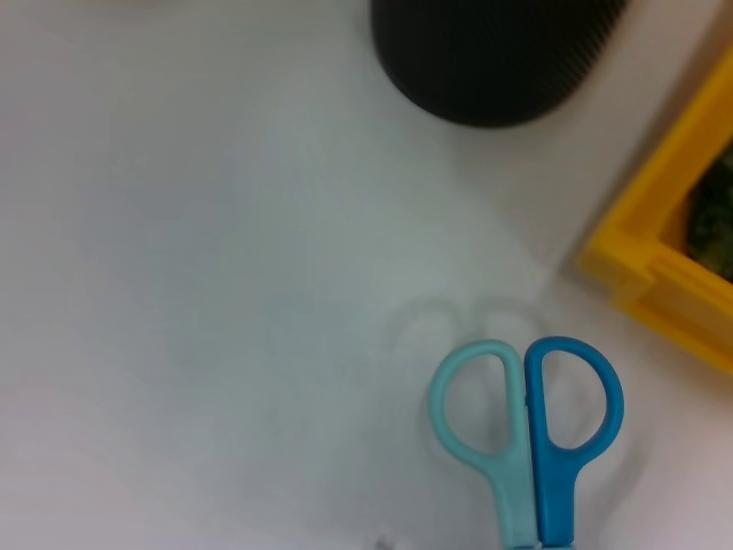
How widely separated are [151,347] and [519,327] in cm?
11.6

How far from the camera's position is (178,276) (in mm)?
223

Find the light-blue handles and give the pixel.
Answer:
[517, 430]

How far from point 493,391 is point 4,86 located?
0.191 m

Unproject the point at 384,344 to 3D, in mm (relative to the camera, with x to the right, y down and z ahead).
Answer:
(3, 21, 219)

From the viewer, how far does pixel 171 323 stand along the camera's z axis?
0.221 meters

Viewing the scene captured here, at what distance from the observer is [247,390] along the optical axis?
21.6 cm

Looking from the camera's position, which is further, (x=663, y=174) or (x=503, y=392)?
(x=503, y=392)

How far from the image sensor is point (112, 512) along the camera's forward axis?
21.0 centimetres

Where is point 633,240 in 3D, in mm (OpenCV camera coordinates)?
(59, -8, 159)

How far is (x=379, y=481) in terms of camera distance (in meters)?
0.211

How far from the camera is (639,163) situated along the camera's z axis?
9.02 inches

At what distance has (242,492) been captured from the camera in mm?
210

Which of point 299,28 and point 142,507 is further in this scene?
point 299,28

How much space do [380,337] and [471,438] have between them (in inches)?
1.63

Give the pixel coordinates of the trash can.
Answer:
(664, 276)

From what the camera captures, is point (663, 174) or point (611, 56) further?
point (611, 56)

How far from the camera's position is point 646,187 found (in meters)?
0.147

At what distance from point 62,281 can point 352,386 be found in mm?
99
